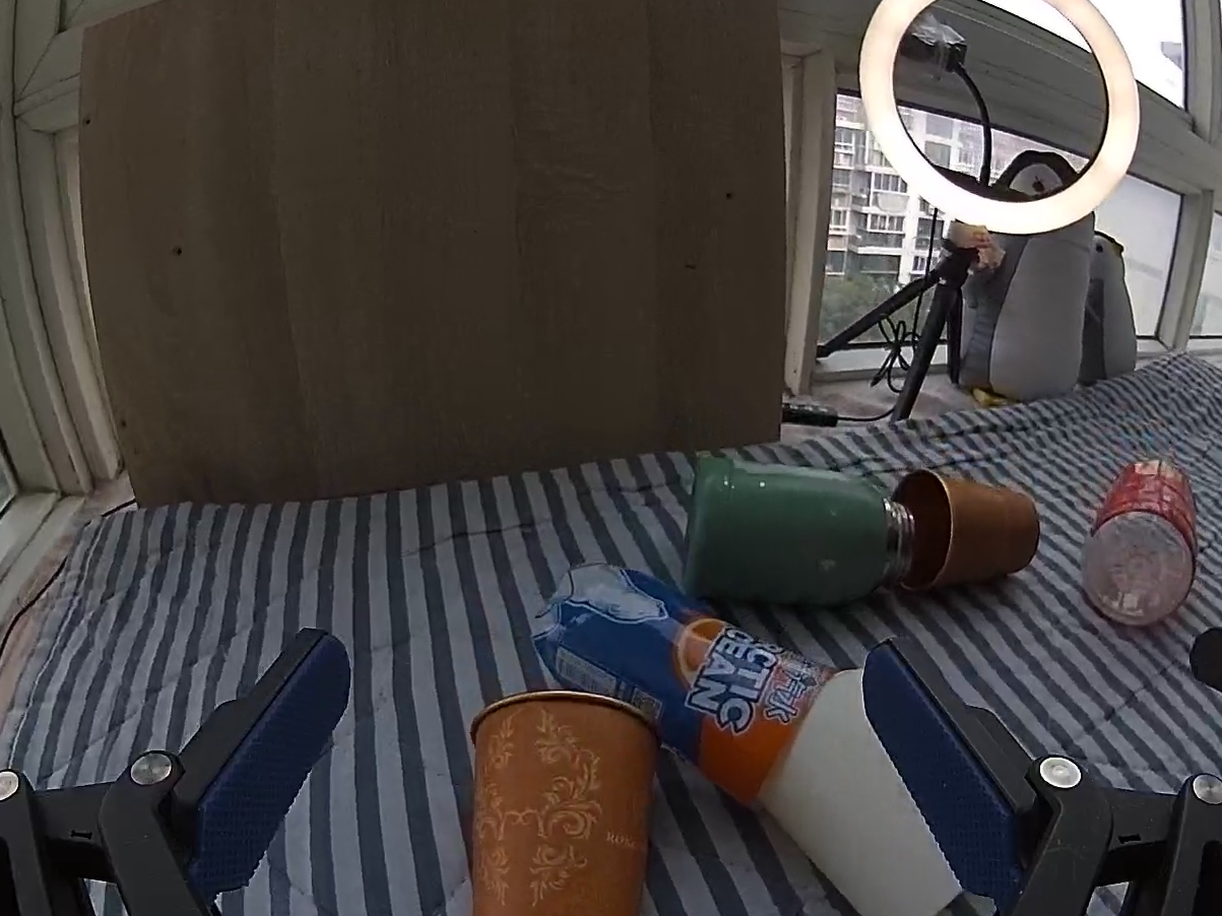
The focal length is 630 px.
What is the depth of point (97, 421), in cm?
44.5
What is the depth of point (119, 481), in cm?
46.6
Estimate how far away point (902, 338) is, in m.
0.574
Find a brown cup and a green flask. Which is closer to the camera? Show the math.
Brown cup: at (562, 763), depth ≈ 18.8 cm
Green flask: at (776, 534), depth ≈ 31.0 cm
Depths: 18.8 < 31.0
Answer: brown cup
